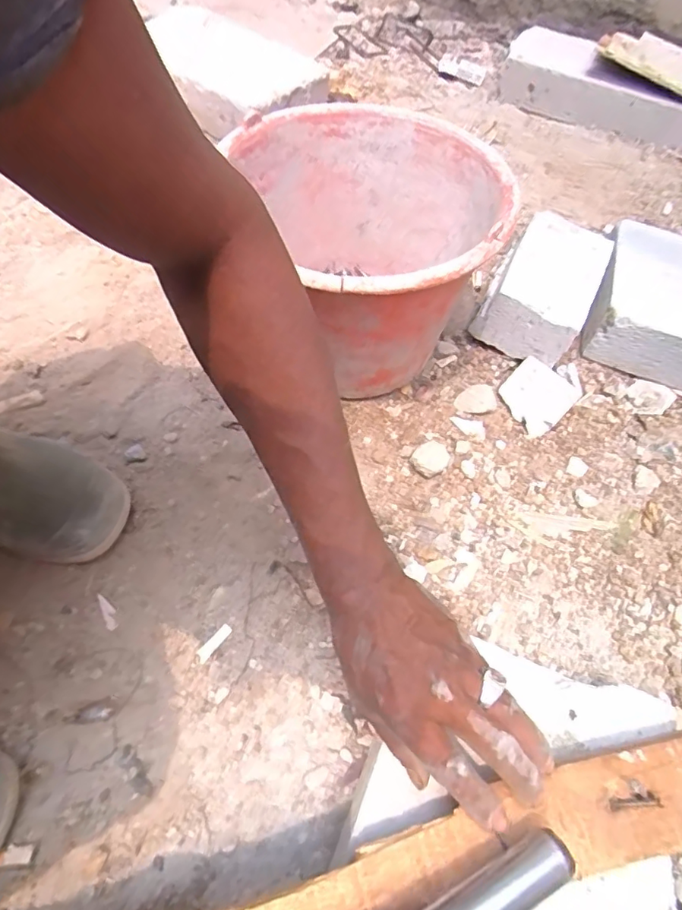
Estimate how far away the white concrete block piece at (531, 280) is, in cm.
63.9
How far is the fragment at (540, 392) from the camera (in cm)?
59.2
